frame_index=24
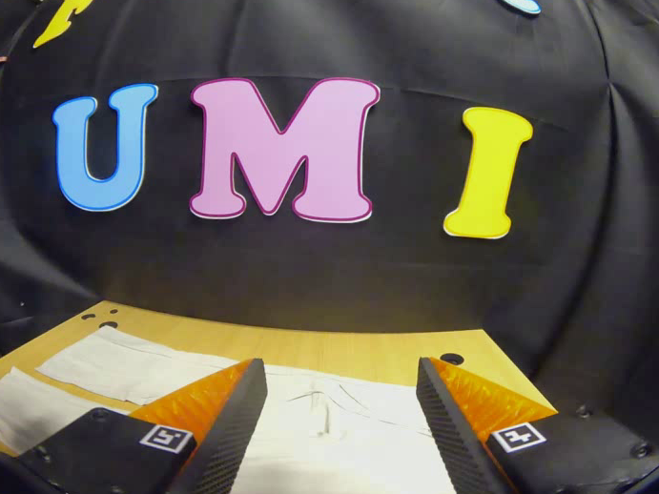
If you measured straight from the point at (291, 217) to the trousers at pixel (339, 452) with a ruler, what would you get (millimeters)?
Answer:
466
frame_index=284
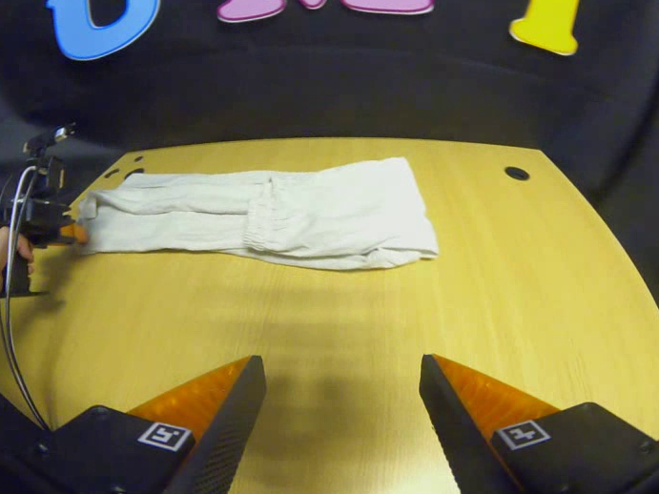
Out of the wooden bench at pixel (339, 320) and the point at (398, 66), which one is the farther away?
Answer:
point at (398, 66)
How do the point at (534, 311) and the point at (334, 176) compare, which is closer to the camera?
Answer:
point at (534, 311)
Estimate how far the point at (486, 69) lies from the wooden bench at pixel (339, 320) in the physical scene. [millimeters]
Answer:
563
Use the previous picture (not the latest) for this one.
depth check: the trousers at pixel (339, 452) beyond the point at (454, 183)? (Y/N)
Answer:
N.
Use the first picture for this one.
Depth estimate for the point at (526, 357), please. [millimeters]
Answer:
697
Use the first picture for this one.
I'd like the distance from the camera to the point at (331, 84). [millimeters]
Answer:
470
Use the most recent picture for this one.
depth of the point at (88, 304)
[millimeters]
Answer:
349
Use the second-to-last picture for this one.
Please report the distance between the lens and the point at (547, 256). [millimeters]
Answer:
644
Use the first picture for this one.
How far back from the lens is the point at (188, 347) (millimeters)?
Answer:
562
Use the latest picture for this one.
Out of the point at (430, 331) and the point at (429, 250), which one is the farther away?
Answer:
point at (429, 250)
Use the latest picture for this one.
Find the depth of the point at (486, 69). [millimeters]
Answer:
432
